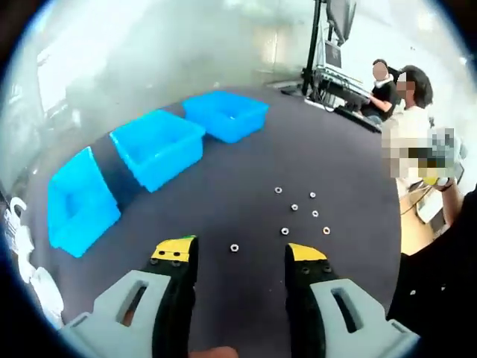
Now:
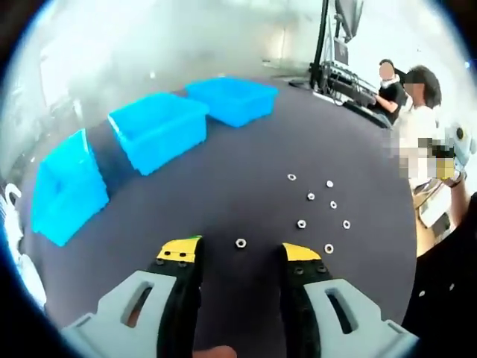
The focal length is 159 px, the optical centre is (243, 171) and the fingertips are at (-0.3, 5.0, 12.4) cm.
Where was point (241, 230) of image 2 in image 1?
[234, 237]
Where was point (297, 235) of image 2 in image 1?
[280, 240]
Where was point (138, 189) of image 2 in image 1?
[146, 205]
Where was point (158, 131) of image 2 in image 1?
[159, 155]
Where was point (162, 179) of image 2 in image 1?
[166, 196]
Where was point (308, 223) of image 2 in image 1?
[290, 230]
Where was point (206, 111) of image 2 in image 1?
[202, 133]
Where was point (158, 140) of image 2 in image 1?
[160, 162]
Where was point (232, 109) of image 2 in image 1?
[227, 126]
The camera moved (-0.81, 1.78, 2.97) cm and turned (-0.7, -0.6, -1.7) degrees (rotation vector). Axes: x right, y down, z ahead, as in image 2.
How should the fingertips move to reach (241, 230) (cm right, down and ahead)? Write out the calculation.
Same point in image 1: (234, 237)
Lens distortion: small
Without the rotation = (234, 237) rotated by (0.7, 0.6, 1.7) degrees = (234, 234)
Disparity in x = 234 - 241 = -7 px, too small to triangulate
Estimated depth ≈ 13.3 cm
Right of the camera ≈ -0.1 cm
Down from the camera ≈ 5.2 cm
From the fingertips = (right, down, depth) - fingertips = (-0.1, 5.2, 13.3) - (-0.3, 5.0, 12.4) = (0.2, 0.2, 0.9) cm
Between the fingers? maybe
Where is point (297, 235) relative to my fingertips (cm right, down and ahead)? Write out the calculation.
Same point in image 1: (280, 240)
Lens distortion: too large to triangulate
Estimated depth ≈ 13.2 cm
Right of the camera ≈ 5.0 cm
Down from the camera ≈ 5.9 cm
From the fingertips = (right, down, depth) - fingertips = (5.0, 5.9, 13.2) - (-0.3, 5.0, 12.4) = (5.3, 0.9, 0.8) cm
Between the fingers? no
